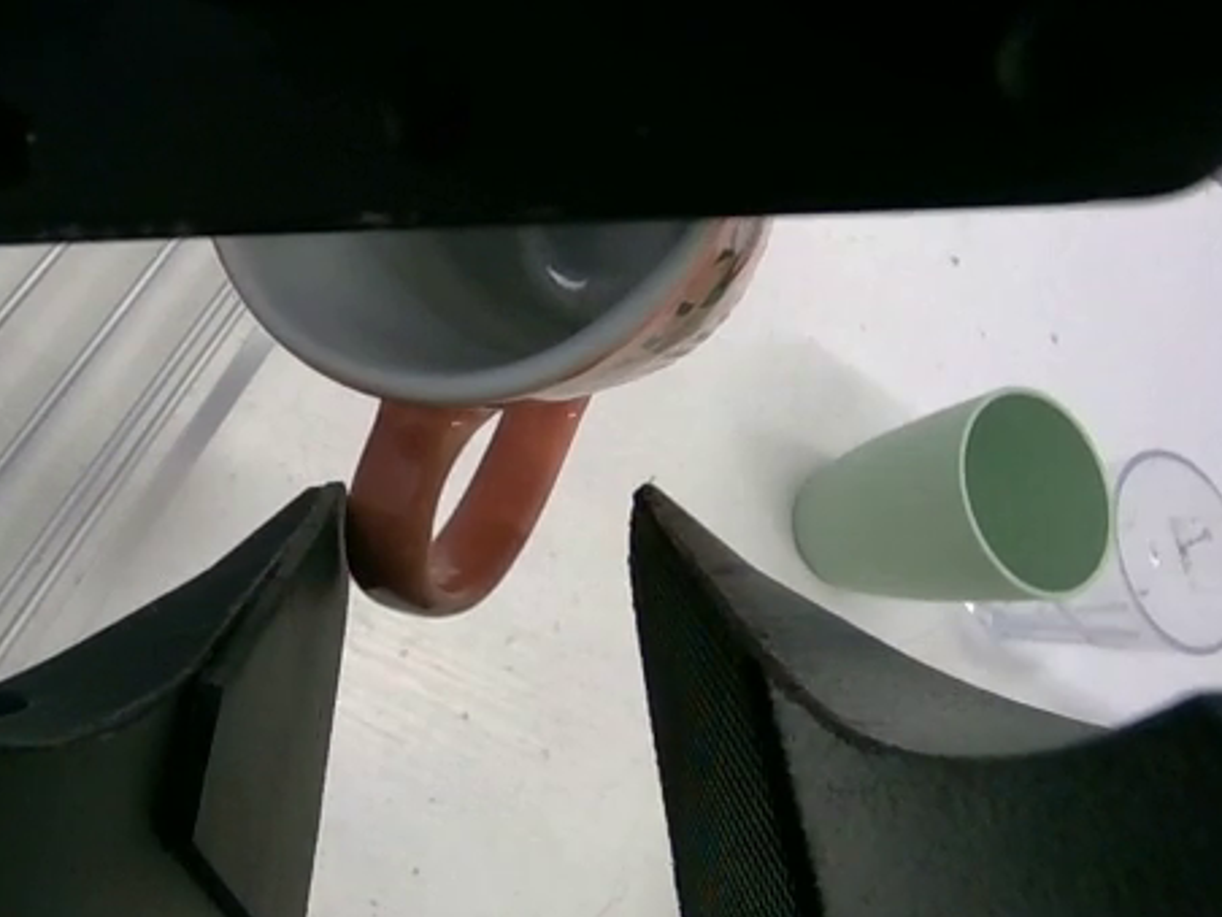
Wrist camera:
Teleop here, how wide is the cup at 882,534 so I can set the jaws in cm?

Approx. 7 cm

